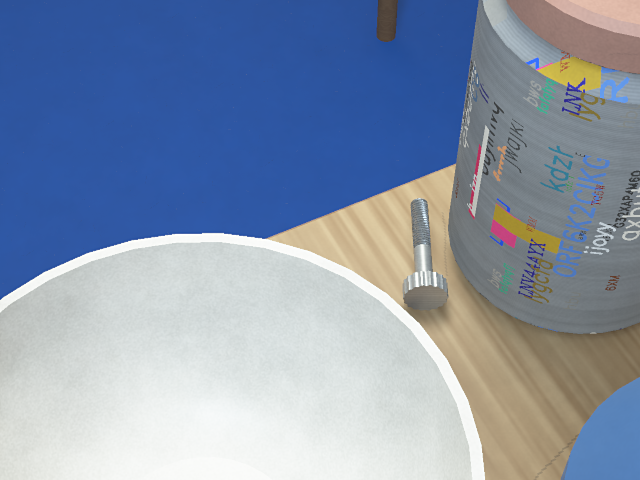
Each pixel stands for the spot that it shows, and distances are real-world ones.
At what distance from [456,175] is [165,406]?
0.374 feet

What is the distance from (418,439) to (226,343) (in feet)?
0.215

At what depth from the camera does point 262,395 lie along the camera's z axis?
1.075 feet

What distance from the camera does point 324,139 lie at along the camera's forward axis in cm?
150.0

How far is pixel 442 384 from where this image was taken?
0.284 meters

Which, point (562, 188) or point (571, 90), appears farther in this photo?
point (562, 188)

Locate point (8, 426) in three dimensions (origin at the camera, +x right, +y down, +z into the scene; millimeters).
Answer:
(-85, 51, 306)

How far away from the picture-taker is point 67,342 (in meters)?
0.315

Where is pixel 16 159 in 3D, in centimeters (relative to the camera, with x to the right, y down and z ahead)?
(-40.3, -10.7, 148.0)

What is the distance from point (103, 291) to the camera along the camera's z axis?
314mm

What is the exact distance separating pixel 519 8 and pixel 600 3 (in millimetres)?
22

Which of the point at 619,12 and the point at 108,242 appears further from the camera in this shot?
the point at 108,242

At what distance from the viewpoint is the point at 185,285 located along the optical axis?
319 millimetres

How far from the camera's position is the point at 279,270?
312mm

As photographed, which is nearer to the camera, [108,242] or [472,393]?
[472,393]

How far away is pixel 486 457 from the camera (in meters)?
0.329

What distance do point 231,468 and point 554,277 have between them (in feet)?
0.359

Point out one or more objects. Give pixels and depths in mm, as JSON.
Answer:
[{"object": "bolt", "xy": [423, 280], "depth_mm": 351}]
